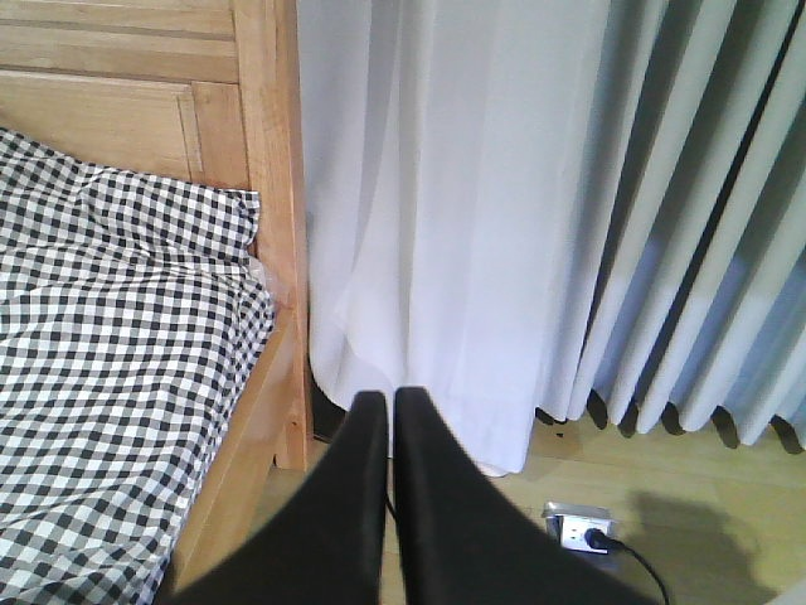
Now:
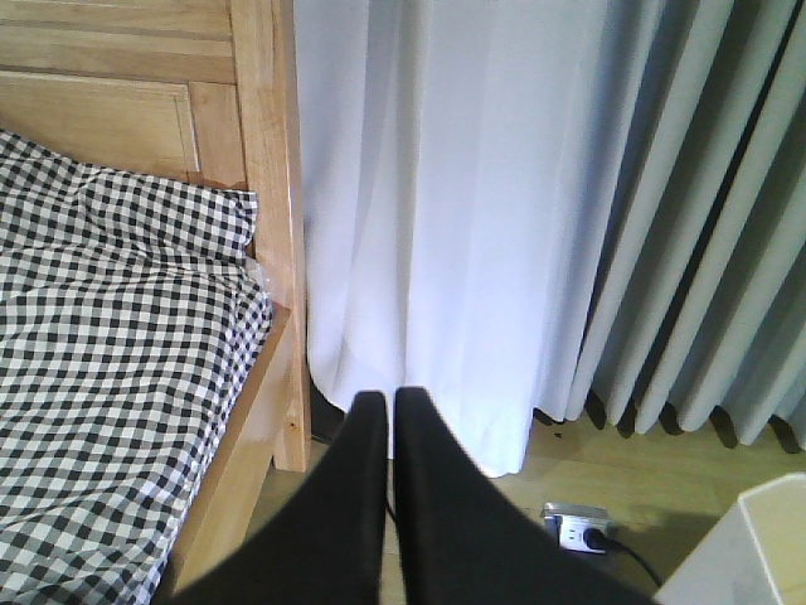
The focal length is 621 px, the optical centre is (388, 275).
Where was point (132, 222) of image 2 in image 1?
[136, 221]
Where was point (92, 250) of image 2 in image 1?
[95, 249]
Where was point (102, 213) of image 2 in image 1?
[105, 213]
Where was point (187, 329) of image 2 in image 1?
[189, 328]
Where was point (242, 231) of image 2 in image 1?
[244, 230]
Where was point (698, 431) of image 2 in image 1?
[699, 431]
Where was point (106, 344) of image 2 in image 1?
[109, 343]
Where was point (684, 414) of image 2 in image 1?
[686, 414]
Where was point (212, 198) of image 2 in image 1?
[214, 198]
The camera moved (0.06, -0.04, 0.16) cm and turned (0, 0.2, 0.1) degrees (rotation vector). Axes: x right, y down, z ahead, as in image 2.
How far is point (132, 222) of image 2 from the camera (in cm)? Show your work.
Same point in image 1: (136, 221)
Lens distortion: small
Without the rotation = (136, 221) rotated by (0, -0.2, -0.1) degrees = (133, 221)
Disparity in x = 133 - 132 = 1 px, too small to triangulate
Estimated depth ~ 85.0 cm
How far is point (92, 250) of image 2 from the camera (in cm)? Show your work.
Same point in image 1: (95, 249)
Lens distortion: small
Without the rotation = (95, 249) rotated by (0, -0.2, -0.1) degrees = (92, 249)
Disparity in y = 249 - 250 = -1 px, too small to triangulate
Estimated depth ~ 80.3 cm
